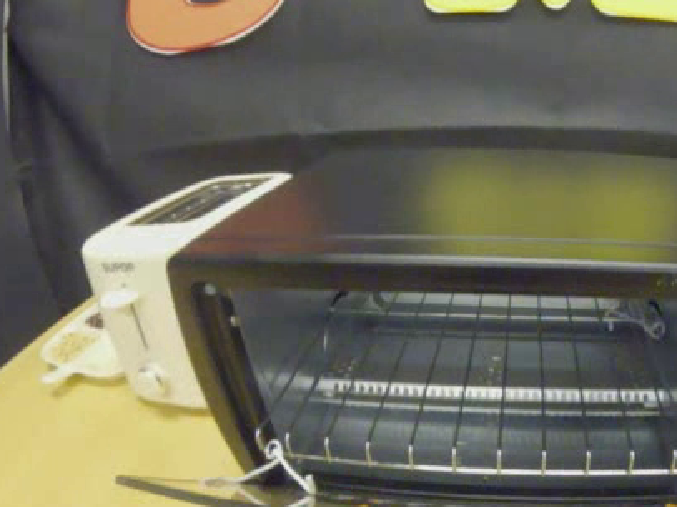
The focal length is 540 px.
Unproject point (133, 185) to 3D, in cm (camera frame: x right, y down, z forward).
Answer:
(-32.0, -12.4, 79.0)

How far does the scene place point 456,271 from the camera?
0.652ft

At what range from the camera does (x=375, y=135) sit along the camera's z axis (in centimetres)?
66.6

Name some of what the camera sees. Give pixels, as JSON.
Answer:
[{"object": "toaster oven", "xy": [528, 336]}]

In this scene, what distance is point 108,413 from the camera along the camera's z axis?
18.05 inches

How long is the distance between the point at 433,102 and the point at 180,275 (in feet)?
1.590

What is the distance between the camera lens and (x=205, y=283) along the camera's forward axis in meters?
0.242

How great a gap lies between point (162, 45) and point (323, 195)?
1.930ft

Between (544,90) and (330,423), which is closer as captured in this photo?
(330,423)

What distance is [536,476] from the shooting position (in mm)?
254

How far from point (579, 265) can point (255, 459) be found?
212 millimetres

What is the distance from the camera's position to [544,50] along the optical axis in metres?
0.587

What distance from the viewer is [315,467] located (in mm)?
295

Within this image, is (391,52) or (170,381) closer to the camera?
(170,381)

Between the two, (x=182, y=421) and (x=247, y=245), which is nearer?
(x=247, y=245)

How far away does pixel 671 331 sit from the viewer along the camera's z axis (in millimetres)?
294

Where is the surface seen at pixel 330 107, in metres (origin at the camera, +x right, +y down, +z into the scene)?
(-0.021, -0.212, 0.676)

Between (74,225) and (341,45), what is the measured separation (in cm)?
53.8
